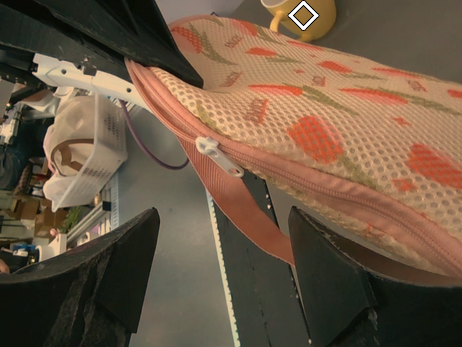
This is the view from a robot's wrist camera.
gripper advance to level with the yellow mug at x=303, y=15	34.0 centimetres.
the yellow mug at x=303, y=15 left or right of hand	Right.
